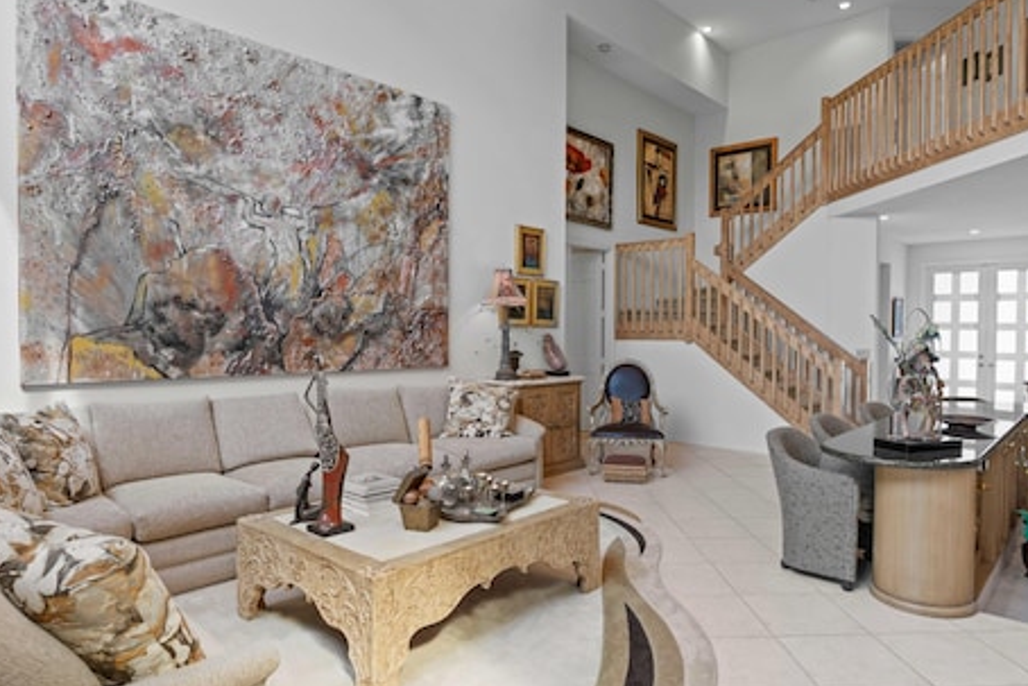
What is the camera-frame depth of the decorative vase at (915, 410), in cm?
335.7
